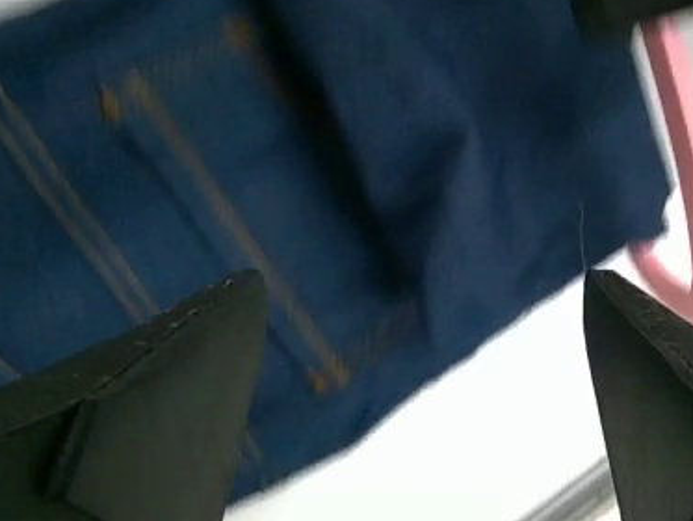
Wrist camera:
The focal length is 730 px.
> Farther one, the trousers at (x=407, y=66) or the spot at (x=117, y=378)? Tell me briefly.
The trousers at (x=407, y=66), I'd say.
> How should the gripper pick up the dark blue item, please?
It should pinch a raised fold firmly and lift slowly, since the item is soft and will droop as it's raised.
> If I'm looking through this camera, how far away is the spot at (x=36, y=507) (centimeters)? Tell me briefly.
Estimated at 7.5cm.
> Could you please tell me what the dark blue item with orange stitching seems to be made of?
It seems to be made of denim fabric.
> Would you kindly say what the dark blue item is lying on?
It is lying on a bright white surface.
